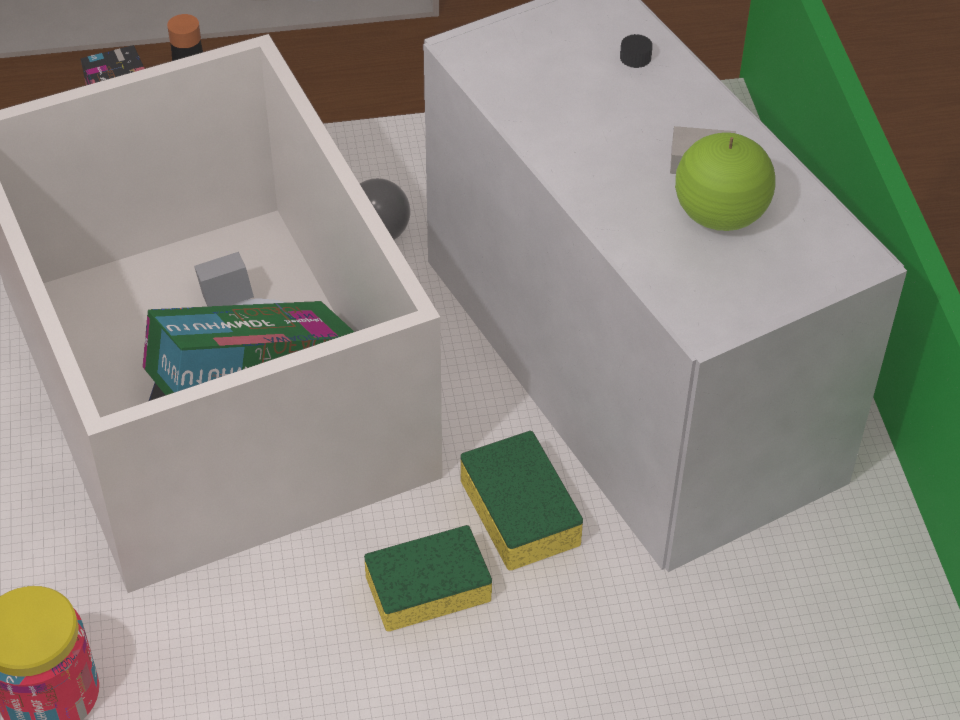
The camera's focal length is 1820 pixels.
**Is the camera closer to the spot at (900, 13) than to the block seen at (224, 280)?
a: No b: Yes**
a

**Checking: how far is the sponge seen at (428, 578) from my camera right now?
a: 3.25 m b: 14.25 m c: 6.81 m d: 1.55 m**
d

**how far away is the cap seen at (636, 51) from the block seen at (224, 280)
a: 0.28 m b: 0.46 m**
b

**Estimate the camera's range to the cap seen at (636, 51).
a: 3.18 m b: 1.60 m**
b

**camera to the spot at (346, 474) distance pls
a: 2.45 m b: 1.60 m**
b

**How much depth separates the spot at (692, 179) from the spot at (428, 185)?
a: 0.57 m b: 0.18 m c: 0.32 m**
c

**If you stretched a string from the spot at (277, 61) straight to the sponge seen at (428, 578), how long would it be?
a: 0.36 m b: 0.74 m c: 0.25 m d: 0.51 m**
d

